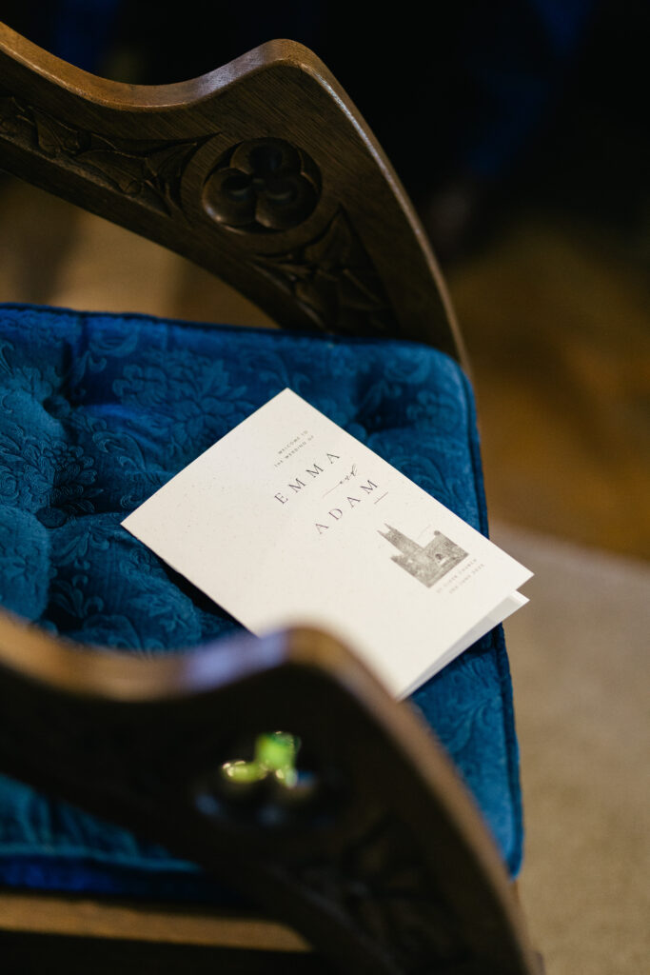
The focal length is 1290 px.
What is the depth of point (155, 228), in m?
0.886
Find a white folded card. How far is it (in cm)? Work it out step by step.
Pixel: (329, 544)
Opposite edges: (174, 477), (504, 617)
Apparent span = √((504 − 174)² + (617 − 477)²) = 358 px
True span ≈ 22.0 cm
Distance from the camera = focal length × true span / apparent span = 1290 × 22.0 / 358 = 79.3 cm
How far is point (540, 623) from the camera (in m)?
1.176
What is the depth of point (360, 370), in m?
0.892
